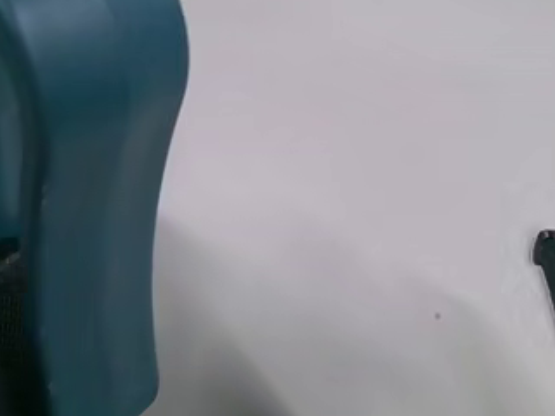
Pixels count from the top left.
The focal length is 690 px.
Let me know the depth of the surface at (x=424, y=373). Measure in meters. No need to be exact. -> 0.14
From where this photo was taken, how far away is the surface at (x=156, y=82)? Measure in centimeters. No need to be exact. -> 7
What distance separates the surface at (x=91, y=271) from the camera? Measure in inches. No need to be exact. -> 3
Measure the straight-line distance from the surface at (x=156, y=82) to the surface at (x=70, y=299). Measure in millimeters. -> 24
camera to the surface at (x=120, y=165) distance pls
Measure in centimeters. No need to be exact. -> 7
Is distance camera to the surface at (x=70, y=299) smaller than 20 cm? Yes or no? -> yes
